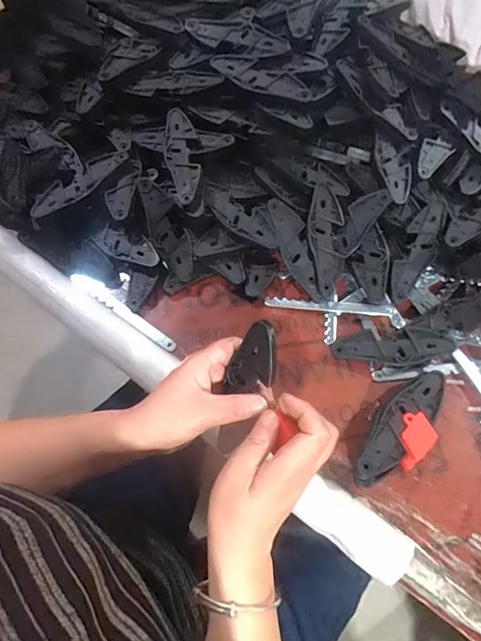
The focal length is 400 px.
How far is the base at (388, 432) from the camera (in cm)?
39.6
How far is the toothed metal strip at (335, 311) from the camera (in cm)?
46.1
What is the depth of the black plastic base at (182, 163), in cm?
45.2
